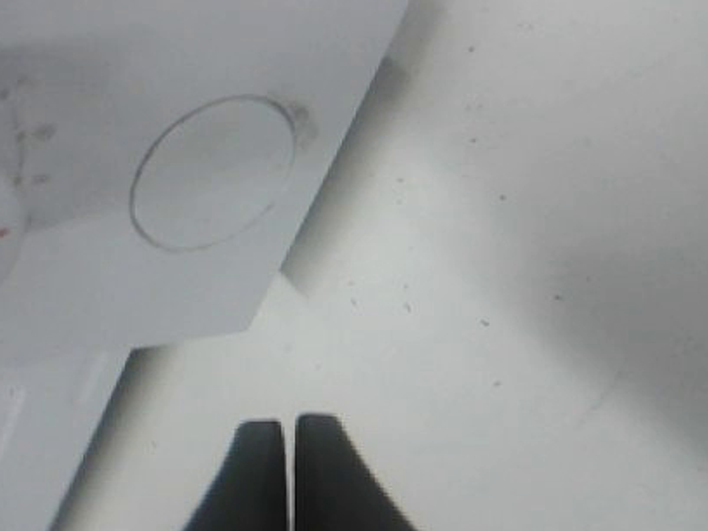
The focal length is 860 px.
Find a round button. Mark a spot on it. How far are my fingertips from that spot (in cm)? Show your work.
Where the fingertips would meet: at (269, 481), depth ≈ 12.0 cm
Round button: at (217, 172), depth ≈ 16.1 cm
Forward = object depth − fingertip depth = 16.1 − 12.0 = 4.1 cm
Right of the fingertips ≈ -1.0 cm
Down from the fingertips ≈ -4.7 cm
Straight-line distance = √(forward² + right² + down²) = √(4.1² + (-1.0)² + (-4.7)²) = 6.3 cm
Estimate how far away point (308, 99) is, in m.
0.161
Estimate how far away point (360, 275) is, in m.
0.197
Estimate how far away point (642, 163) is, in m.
0.148
